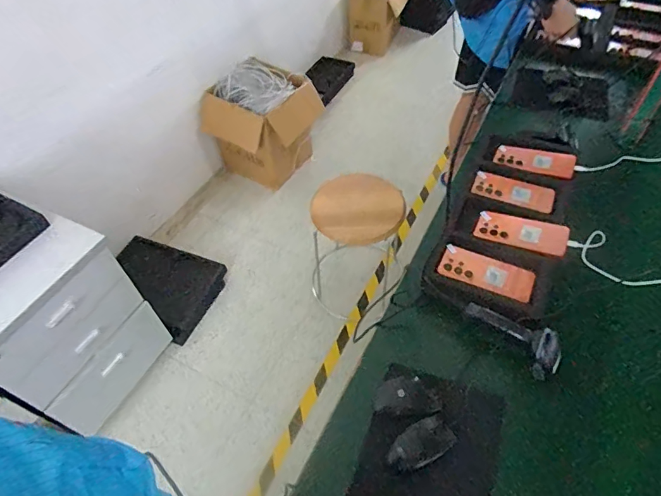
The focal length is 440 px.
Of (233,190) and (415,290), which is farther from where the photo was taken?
(233,190)

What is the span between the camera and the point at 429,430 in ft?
2.22

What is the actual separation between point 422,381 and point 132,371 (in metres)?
1.00

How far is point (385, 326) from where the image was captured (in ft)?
2.56

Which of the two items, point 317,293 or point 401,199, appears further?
point 317,293

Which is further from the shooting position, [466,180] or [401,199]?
[401,199]

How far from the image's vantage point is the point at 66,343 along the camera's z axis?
1138 millimetres

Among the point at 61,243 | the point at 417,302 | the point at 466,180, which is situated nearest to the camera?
the point at 417,302

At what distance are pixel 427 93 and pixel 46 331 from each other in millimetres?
1731

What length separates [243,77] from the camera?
5.544 ft

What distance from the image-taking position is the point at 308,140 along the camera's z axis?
205.0 centimetres

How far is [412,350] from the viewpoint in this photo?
74.6 centimetres

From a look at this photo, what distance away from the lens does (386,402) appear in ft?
2.34

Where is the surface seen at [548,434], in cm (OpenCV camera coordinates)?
(32.7, 27.9, 64.7)

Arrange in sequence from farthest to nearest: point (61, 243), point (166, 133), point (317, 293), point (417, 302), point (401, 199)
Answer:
point (166, 133), point (317, 293), point (401, 199), point (61, 243), point (417, 302)

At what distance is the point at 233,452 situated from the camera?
51.39 inches

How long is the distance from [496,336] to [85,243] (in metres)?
0.95

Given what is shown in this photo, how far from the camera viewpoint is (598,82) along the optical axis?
3.894 ft

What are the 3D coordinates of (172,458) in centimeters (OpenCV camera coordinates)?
(-45.3, 60.6, 129.6)

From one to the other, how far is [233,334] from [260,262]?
0.33 metres

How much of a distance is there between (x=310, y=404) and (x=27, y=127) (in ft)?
3.80

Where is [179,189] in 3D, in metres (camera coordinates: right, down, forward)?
(-0.633, -0.247, 1.895)

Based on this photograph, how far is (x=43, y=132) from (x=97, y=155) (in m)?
0.22
